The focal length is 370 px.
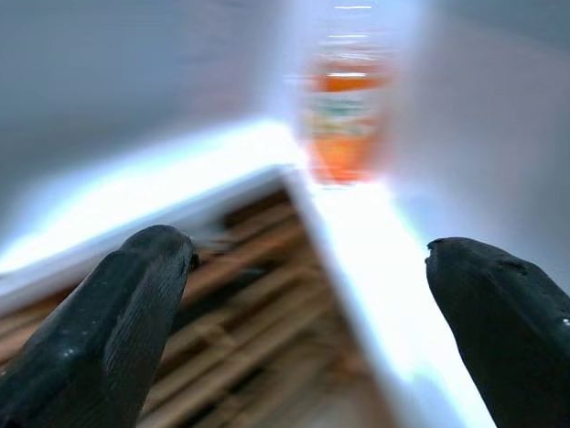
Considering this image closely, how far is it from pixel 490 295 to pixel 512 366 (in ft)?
0.042

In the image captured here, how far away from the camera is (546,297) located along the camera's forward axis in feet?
0.215

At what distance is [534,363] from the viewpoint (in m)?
0.063

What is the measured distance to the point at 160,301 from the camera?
80 mm

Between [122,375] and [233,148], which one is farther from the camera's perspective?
[233,148]

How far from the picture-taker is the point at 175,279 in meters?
0.090

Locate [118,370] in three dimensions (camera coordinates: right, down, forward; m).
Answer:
(-0.028, 0.026, 0.063)

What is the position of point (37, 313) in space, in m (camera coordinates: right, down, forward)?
(-0.198, 0.080, 0.296)

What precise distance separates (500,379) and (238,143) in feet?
1.182

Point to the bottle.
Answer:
(342, 112)

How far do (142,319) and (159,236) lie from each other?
0.021m

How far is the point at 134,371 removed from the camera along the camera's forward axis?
0.225 feet

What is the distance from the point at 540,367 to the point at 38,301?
1.122 feet

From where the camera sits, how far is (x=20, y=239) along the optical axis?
31.2 centimetres

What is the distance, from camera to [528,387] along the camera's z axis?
6.6 cm

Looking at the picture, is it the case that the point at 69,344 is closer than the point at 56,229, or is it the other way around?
the point at 69,344

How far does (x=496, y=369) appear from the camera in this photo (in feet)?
0.243
